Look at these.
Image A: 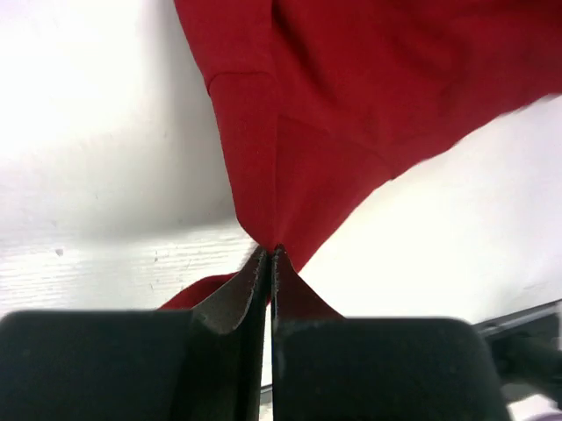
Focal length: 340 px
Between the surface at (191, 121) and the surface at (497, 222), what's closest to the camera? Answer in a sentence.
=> The closer one is the surface at (191, 121).
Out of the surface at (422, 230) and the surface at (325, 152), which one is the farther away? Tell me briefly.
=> The surface at (422, 230), by depth.
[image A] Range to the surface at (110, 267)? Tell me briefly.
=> 0.247 m, roughly.
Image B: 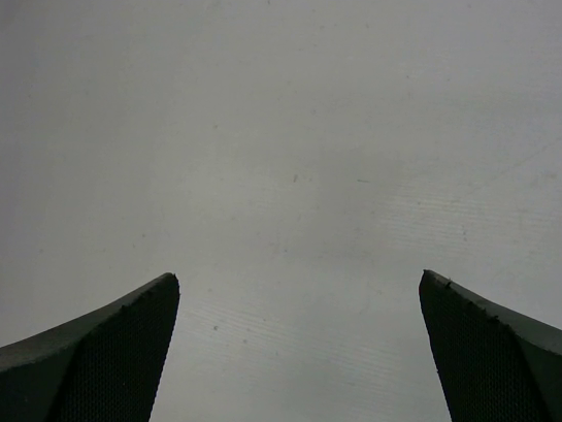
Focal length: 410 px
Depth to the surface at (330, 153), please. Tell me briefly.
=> 0.372 m from the camera.
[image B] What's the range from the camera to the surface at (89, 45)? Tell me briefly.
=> Around 0.483 m.
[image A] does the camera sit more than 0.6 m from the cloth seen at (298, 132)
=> No.
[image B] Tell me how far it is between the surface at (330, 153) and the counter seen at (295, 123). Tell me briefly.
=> roughly 0.046 m
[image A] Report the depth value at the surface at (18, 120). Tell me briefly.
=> Roughly 0.214 m from the viewpoint.
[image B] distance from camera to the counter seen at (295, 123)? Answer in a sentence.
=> I'd estimate 0.387 m.
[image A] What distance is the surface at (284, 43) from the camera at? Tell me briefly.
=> Maybe 0.246 m.
